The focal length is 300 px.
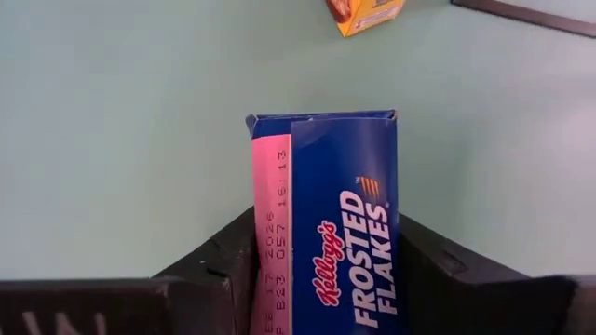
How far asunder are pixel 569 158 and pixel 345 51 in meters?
0.184

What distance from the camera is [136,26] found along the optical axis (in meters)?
0.217

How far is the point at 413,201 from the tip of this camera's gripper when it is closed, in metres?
0.124

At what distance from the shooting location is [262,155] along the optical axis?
0.261 feet

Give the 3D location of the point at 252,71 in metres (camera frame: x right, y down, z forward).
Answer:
(-0.037, -0.066, 0.219)

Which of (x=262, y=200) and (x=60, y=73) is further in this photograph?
(x=60, y=73)

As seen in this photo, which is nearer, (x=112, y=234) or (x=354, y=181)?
(x=354, y=181)

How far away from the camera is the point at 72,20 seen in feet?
0.703

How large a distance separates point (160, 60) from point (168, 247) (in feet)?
0.422

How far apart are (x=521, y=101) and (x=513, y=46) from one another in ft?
0.143

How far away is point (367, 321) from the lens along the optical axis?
0.235ft

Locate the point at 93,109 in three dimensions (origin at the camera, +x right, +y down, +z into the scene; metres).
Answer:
(-0.144, -0.037, 0.208)

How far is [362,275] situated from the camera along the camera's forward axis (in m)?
0.073

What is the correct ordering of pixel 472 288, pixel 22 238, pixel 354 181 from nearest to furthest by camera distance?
pixel 472 288
pixel 354 181
pixel 22 238

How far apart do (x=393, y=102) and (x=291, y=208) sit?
172 millimetres

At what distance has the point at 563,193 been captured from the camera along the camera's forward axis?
0.734ft

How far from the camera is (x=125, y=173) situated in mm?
204

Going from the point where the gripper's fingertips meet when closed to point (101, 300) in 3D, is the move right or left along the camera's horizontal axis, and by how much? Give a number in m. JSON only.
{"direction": "left", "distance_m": 0.035}

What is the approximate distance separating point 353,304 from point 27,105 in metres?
0.248

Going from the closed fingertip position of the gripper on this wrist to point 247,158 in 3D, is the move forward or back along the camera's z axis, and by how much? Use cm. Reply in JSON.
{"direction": "forward", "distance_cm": 10.2}

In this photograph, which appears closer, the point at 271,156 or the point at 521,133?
the point at 271,156

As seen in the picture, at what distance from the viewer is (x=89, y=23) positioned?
0.706 ft

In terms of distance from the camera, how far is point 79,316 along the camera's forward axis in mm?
37

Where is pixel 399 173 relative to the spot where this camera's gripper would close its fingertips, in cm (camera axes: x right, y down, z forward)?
(5.6, -1.2, 10.8)

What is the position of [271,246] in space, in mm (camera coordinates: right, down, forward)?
(-8, 20, 76)

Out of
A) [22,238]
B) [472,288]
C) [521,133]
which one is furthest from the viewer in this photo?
[521,133]

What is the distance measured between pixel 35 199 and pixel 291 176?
0.211 m
